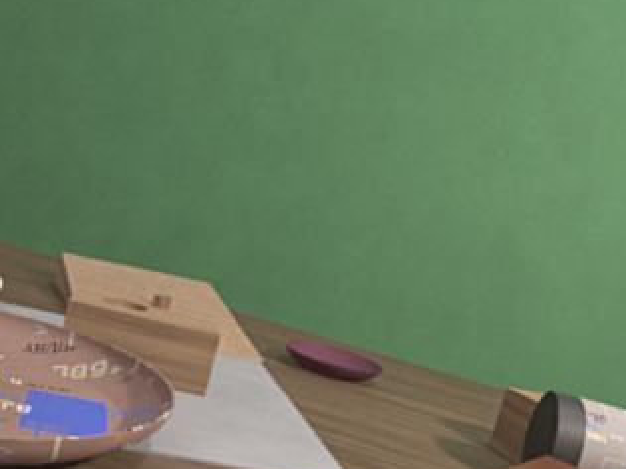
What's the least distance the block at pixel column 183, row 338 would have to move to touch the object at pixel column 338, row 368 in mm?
116 millimeters.
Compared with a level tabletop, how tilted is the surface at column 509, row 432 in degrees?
90 degrees.
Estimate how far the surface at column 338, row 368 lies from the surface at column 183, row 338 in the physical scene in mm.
182 millimeters.
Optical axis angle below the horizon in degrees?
2 degrees.
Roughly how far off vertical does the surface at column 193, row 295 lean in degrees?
81 degrees.
